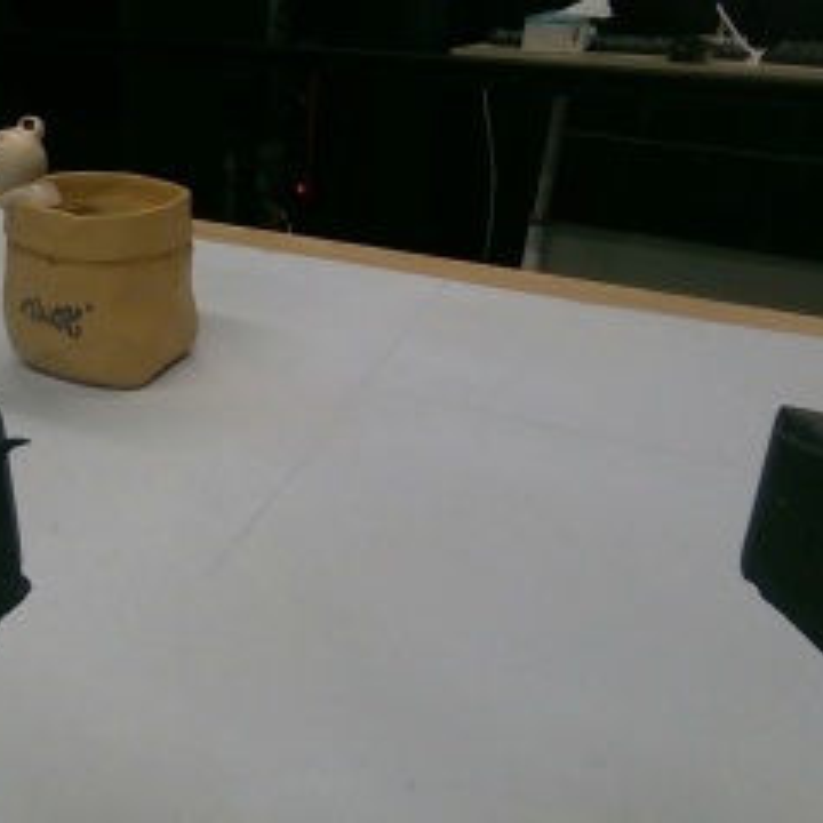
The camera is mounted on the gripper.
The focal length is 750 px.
gripper aperture needed for the tan pot?
Answer: Approximately 0.078 meters.
distance camera the tan pot
Answer: Approximately 0.291 meters.
Quick check: how far is the tan pot at pixel (x=97, y=248) from the little pale figurine at pixel (x=8, y=152)?
Answer: Approximately 0.052 meters.
Camera-to-little pale figurine range?
Answer: Approximately 0.291 meters.
